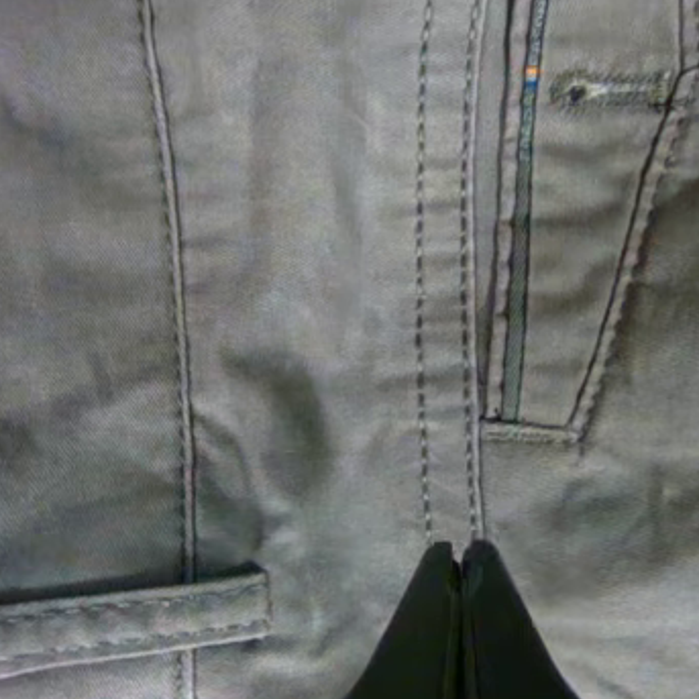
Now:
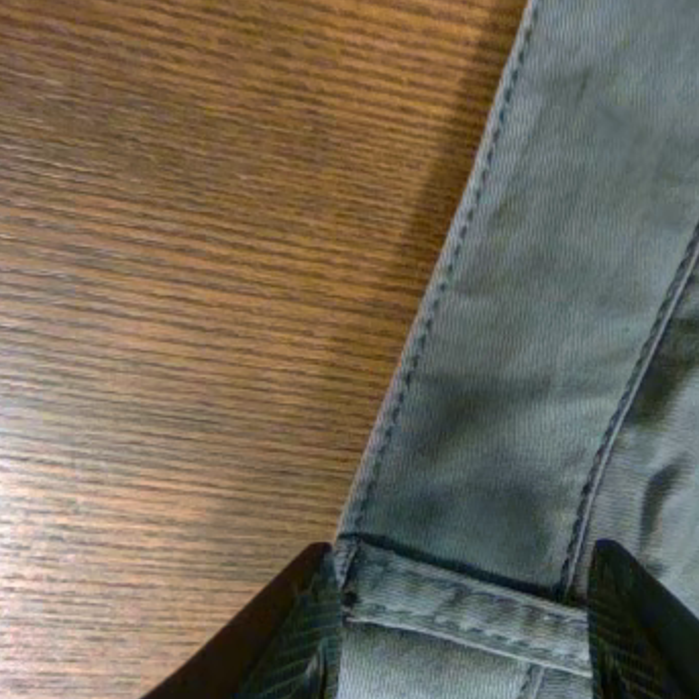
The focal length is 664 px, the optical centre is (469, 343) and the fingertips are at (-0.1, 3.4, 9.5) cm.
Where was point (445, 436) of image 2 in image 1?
[10, 475]
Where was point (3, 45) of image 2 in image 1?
out of view
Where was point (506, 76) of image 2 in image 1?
out of view
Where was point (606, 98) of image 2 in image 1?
[18, 118]
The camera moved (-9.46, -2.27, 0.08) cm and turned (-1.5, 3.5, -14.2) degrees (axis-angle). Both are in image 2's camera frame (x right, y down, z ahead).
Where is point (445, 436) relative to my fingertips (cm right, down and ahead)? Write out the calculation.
Same point in image 1: (10, 475)
Lens distortion: small
Corrected for the turn = (10, 475) rotated by (1.5, -3.5, 14.2) degrees = (-68, 336)
Parallax in x = -68 - 445 = -513 px
Pixels from centre = -68 - 469 = -537 px
Depth = (focal length · move right - pixels from centre · move ahead) / parallax = (664 · (-9.46) - (-537) · 0.08) / (-513) = (-6281.44 - (-42.96)) / (-513) = -6238.48 / (-513) = 12.2 cm
Right of the camera = (x - centre x) · depth / focal length = (445 - 469) · 12.2 / 664 = -0.4 cm
Down from the camera = (y - centre y) · depth / focal length = (436 - 343) · 12.2 / 664 = 1.7 cm
Offset = (right, down, depth) - fingertips = (-0.4, 1.7, 12.2) - (-0.1, 3.4, 9.5) = (-0.3, -1.7, 2.7) cm
Between the fingers? no
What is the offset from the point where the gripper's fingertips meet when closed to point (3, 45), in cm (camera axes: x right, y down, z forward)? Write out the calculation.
Same point in image 1: out of view, so can't triangulate
Depth by eye ≈ 9.6 cm
Right of the camera ≈ -6.8 cm
Down from the camera ≈ -4.4 cm
Offset = (right, down, depth) - fingertips = (-6.8, -4.4, 9.6) - (-0.1, 3.4, 9.5) = (-6.7, -7.8, 0.1) cm
Between the fingers? no
